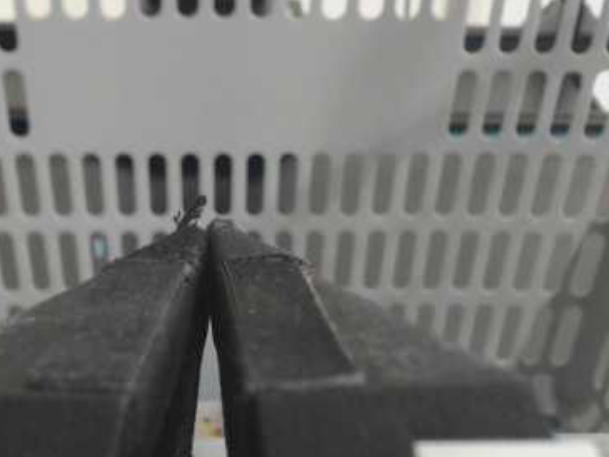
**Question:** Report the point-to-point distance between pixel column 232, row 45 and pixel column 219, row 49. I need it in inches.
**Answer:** 0.2 in

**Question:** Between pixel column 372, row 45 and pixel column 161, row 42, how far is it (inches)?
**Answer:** 3.0 in

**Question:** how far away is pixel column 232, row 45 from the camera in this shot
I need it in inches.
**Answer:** 15.0 in

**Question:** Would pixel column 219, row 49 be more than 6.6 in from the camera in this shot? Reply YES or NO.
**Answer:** YES

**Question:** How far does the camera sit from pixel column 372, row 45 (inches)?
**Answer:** 15.2 in

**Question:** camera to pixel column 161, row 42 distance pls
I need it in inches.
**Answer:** 14.9 in

